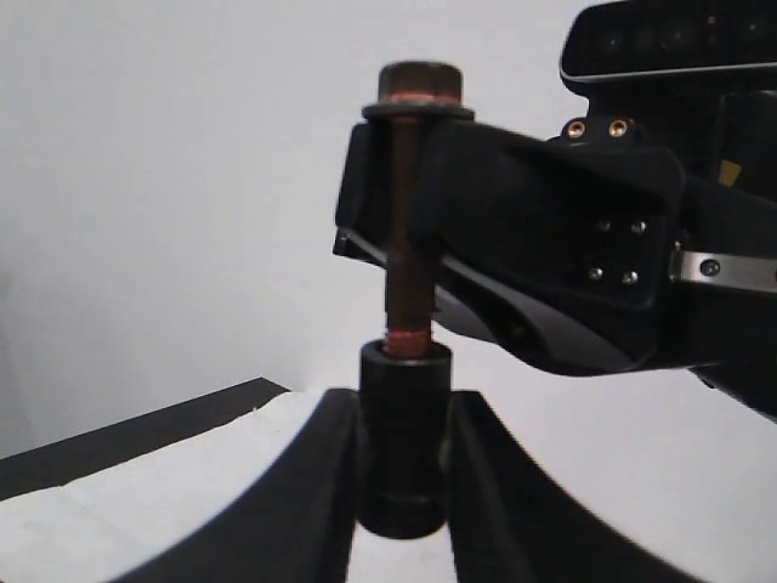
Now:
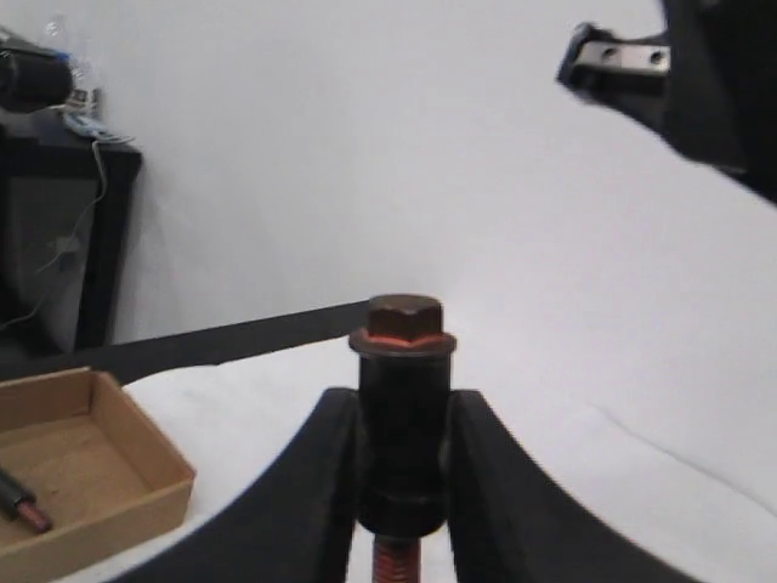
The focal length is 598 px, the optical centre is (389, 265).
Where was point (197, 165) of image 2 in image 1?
[36, 263]
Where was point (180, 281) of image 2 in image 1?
[23, 390]
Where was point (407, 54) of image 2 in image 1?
[252, 139]
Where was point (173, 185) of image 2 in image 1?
[9, 286]
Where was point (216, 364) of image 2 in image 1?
[62, 485]
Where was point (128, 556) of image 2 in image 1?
out of view
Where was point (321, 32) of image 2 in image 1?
[163, 121]
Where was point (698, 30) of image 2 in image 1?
moved
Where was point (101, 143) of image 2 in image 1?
out of view
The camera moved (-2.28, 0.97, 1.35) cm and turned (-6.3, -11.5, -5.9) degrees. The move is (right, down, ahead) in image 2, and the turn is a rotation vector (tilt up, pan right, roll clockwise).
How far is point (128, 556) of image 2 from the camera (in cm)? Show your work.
In image 1: out of view, so can't triangulate
Depth by eye ≈ 38.2 cm
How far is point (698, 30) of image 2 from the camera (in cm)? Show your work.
In image 1: it moved, so can't triangulate
Depth by eye ≈ 12.1 cm
